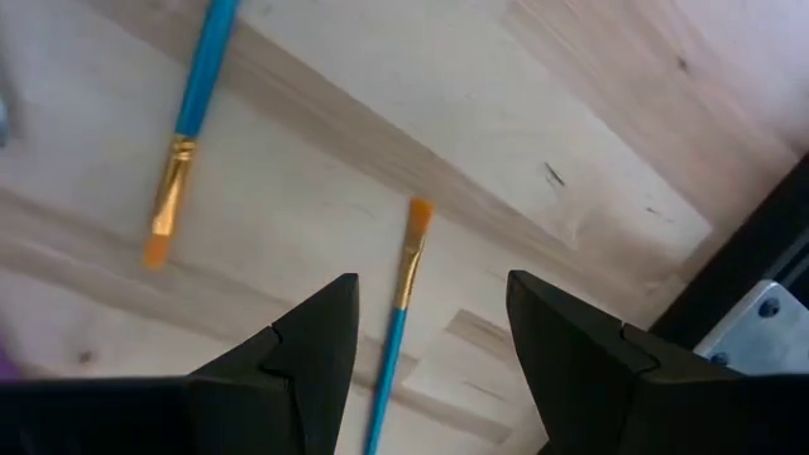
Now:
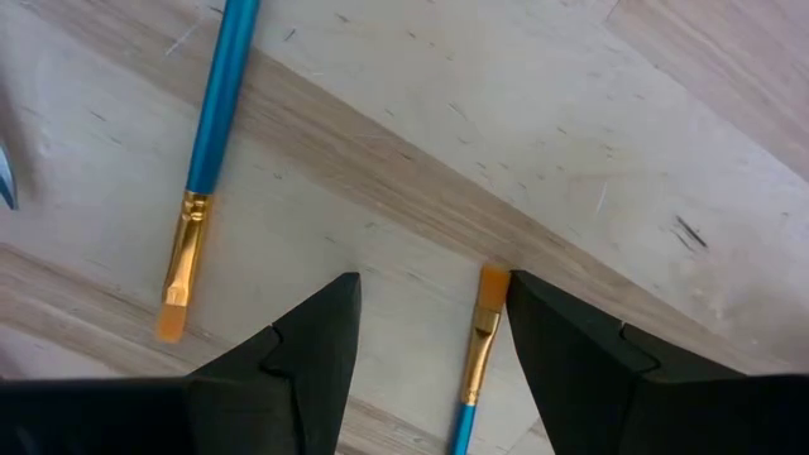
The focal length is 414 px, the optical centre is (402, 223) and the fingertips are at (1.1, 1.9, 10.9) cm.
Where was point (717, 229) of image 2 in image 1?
[572, 172]
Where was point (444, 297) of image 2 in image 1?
[381, 223]
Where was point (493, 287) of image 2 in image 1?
[420, 216]
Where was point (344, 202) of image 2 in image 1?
[307, 148]
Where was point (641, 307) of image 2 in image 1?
[523, 230]
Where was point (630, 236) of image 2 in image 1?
[515, 178]
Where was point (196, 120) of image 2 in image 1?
[184, 75]
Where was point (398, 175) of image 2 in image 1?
[350, 128]
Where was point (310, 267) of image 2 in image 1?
[277, 200]
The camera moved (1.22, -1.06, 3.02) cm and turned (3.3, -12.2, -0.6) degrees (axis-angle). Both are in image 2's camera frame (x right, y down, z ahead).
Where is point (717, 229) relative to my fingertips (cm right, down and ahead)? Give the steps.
Match in image 1: (572, 172)
Lens distortion: small
Corrected for the turn = (572, 172) rotated by (-3.3, 12.2, 0.6) degrees = (686, 194)
Shift in y = 194 - 229 = -35 px
Pixels from centre = 194 - 223 = -29 px
Depth = (focal length * move down - pixels from centre * move ahead) / shift = (414 * (-1.06) - (-29) * 3.02) / (-35) = (-438.84 - (-87.58)) / (-35) = -351.26 / (-35) = 10.0 cm
Right of the camera = (x - centre x) * depth / focal length = (717 - 402) * 10.0 / 414 = 7.6 cm
Down from the camera = (y - centre y) * depth / focal length = (229 - 223) * 10.0 / 414 = 0.1 cm
Offset = (right, down, depth) - fingertips = (7.6, 0.1, 10.0) - (1.1, 1.9, 10.9) = (6.5, -1.8, -0.9) cm
Between the fingers? no
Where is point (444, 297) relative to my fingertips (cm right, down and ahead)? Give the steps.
Match in image 1: (381, 223)
Lens distortion: small
Corrected for the turn = (381, 223) rotated by (-3.3, 12.2, 0.6) degrees = (470, 247)
Shift in y = 247 - 297 = -50 px
Pixels from centre = 247 - 223 = 24 px
Depth = (focal length * move down - pixels from centre * move ahead) / shift = (414 * (-1.06) - 24 * 3.02) / (-50) = (-438.84 - 72.48) / (-50) = -511.32 / (-50) = 10.2 cm
Right of the camera = (x - centre x) * depth / focal length = (444 - 402) * 10.2 / 414 = 1.0 cm
Down from the camera = (y - centre y) * depth / focal length = (297 - 223) * 10.2 / 414 = 1.8 cm
Offset = (right, down, depth) - fingertips = (1.0, 1.8, 10.2) - (1.1, 1.9, 10.9) = (-0.1, -0.1, -0.7) cm
Between the fingers? yes
